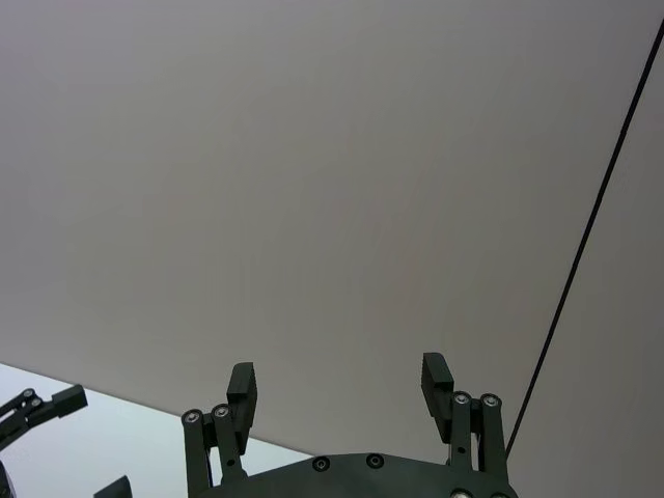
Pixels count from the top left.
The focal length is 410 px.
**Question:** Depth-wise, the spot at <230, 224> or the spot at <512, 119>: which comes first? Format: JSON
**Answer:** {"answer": "spot at <512, 119>"}

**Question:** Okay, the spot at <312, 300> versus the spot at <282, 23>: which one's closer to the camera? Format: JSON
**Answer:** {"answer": "spot at <282, 23>"}

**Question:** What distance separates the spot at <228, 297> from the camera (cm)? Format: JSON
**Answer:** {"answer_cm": 42.7}

